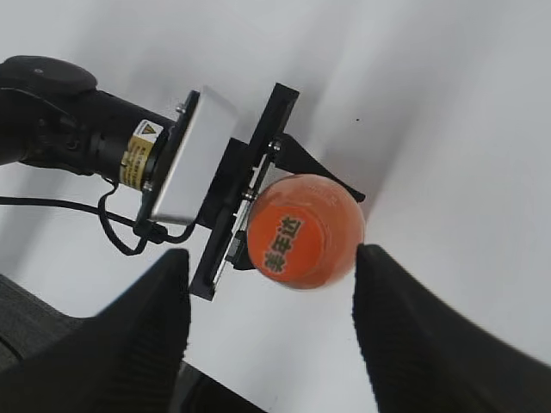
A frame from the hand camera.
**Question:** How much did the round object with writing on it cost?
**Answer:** I can't tell its price from the photo.

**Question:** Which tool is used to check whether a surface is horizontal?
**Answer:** A spirit level

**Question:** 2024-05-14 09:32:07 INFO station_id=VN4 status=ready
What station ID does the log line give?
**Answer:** VN4

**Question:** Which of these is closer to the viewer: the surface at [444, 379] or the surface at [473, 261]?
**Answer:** The surface at [444, 379].

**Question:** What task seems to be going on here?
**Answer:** A robot gripper seems to be handling a round object with printed writing above a pale surface.

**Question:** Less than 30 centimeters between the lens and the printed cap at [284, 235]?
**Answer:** Yes.

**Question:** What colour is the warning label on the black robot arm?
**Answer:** Yellow

